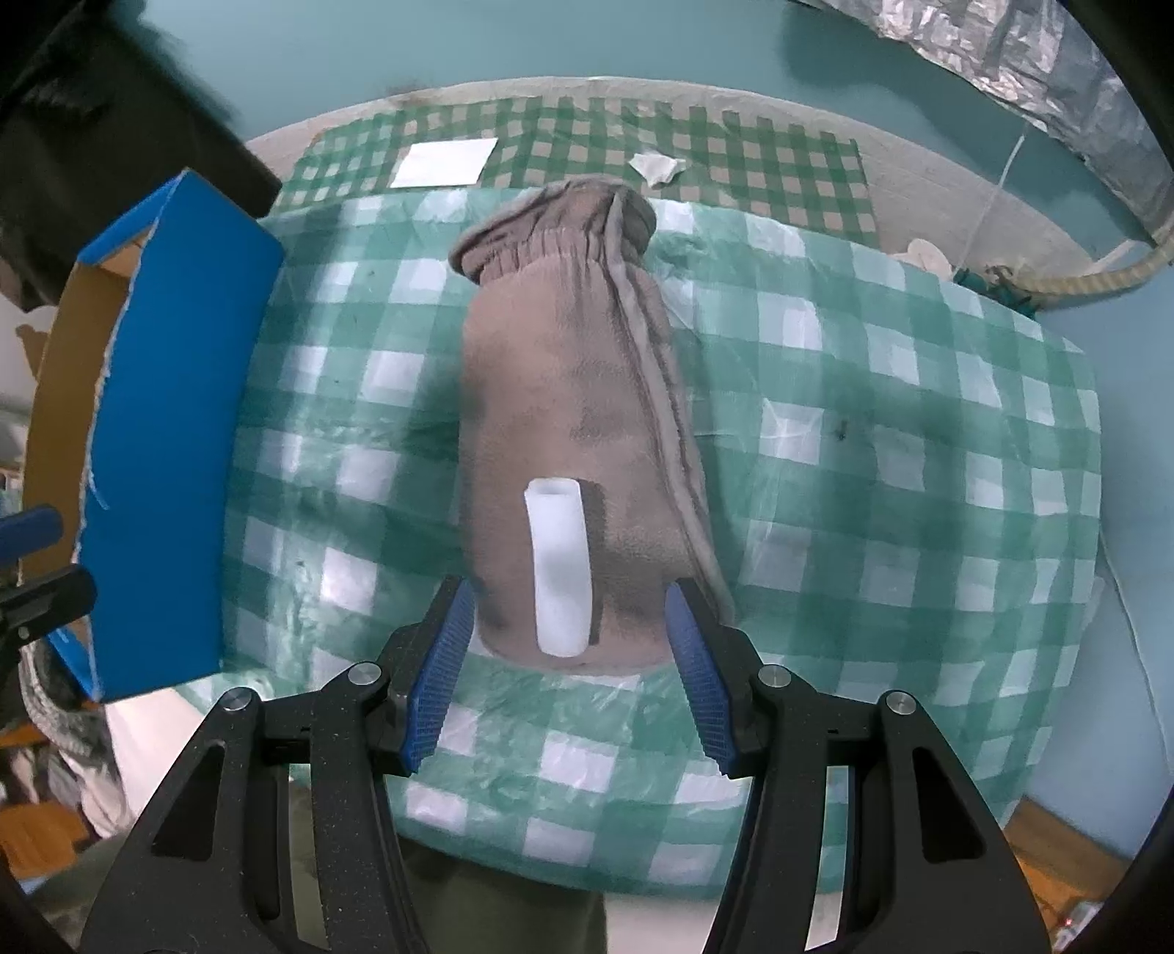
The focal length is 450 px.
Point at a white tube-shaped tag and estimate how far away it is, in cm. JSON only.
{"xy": [559, 563], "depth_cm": 15.5}
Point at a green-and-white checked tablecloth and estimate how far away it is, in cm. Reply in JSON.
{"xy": [866, 454], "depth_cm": 18.8}
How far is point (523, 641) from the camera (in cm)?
17.7
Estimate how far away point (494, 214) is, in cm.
15.2
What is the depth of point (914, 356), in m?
0.188
